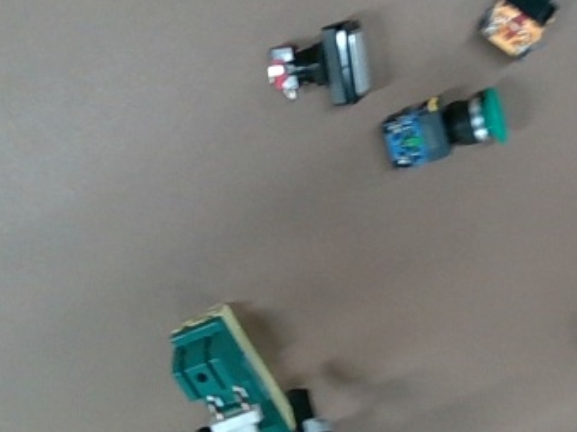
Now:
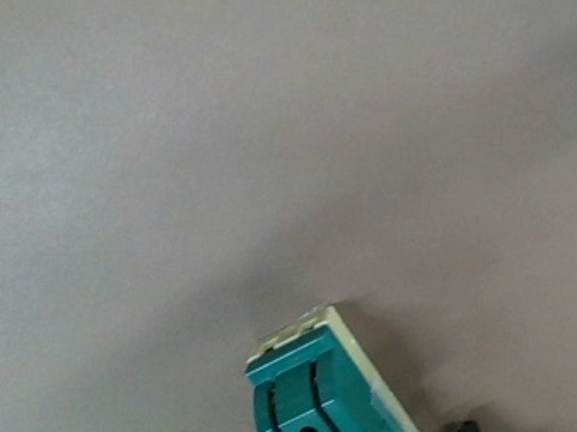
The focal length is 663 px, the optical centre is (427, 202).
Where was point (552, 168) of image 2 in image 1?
[356, 238]
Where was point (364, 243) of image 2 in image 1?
[246, 270]
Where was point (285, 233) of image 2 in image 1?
[200, 259]
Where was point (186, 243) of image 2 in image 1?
[141, 259]
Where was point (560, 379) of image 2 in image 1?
[362, 361]
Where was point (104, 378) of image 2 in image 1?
[86, 334]
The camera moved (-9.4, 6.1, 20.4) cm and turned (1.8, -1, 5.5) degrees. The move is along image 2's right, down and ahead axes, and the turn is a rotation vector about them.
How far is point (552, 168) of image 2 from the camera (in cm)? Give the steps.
In image 1: (356, 238)
Lens distortion: small
Without the rotation = (356, 238) rotated by (-1.8, 1, -5.5) degrees = (372, 265)
Shift in x = 372 - 552 = -180 px
Pixels from centre = 372 - 427 = -55 px
Depth = (focal length * move right - pixels from centre * move ahead) / shift = (663 * (-9.4) - (-55) * 20.4) / (-180) = (-6232.2 - (-1122)) / (-180) = -5110.2 / (-180) = 28.4 cm
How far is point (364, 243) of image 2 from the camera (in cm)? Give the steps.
In image 1: (246, 270)
Lens distortion: small
Without the rotation = (246, 270) rotated by (-1.8, 1, -5.5) degrees = (266, 307)
Shift in x = 266 - 364 = -98 px
Pixels from centre = 266 - 427 = -161 px
Depth = (focal length * move right - pixels from centre * move ahead) / shift = (663 * (-9.4) - (-161) * 20.4) / (-98) = (-6232.2 - (-3284.4)) / (-98) = -2947.8 / (-98) = 30.1 cm
